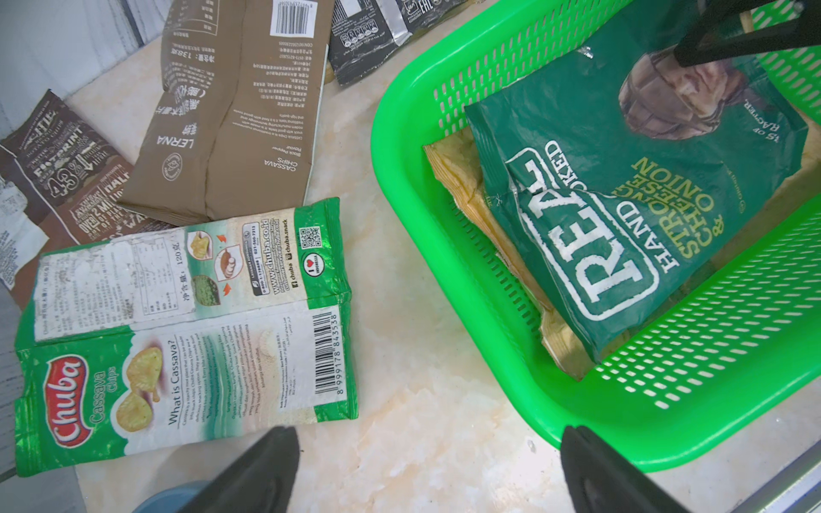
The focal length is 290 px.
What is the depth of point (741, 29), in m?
0.186
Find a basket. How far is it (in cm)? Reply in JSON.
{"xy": [731, 351], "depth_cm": 16.4}
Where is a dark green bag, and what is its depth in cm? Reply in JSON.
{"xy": [637, 154], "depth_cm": 21.1}
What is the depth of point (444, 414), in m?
0.237
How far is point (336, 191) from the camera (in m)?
0.281
